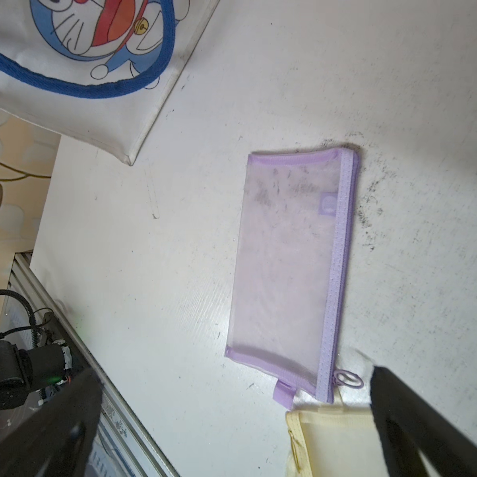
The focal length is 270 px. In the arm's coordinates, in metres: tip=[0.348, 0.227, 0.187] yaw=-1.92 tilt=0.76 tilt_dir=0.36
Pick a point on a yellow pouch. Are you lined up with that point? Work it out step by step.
Yellow pouch: at (329, 441)
Spot straight below the gripper: (332, 310)
Error right in the picture ≈ -0.006 m
Error up in the picture ≈ -0.111 m
Picture right, in the arm's axes = (cos(yaw), sin(yaw)) = (cos(-1.92), sin(-1.92)) = (-0.342, -0.940)
Picture up, in the arm's axes = (-sin(yaw), cos(yaw)) = (0.940, -0.342)
Move = error right × picture right + error up × picture up = -0.006 × (-0.342, -0.940) + (-0.111) × (0.940, -0.342) = (-0.102, 0.044) m
Target = tip + move = (0.348, 0.227) + (-0.102, 0.044) = (0.246, 0.271) m
Length of the move = √((-0.102)² + 0.044²) = 0.111 m
Lined up (within 0.02 m)? 0.111 ≥ 0.02, so no
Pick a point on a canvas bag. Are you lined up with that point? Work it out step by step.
Canvas bag: at (7, 90)
Spot straight below the gripper: (332, 310)
Error right in the picture ≈ -0.287 m
Error up in the picture ≈ 0.203 m
Picture right, in the arm's axes = (cos(yaw), sin(yaw)) = (cos(-1.92), sin(-1.92)) = (-0.342, -0.940)
Picture up, in the arm's axes = (-sin(yaw), cos(yaw)) = (0.940, -0.342)
Move = error right × picture right + error up × picture up = -0.287 × (-0.342, -0.940) + 0.203 × (0.940, -0.342) = (0.289, 0.200) m
Target = tip + move = (0.348, 0.227) + (0.289, 0.200) = (0.637, 0.427) m
Length of the move = √(0.289² + 0.200²) = 0.351 m
Lined up (within 0.02 m)? 0.351 ≥ 0.02, so no
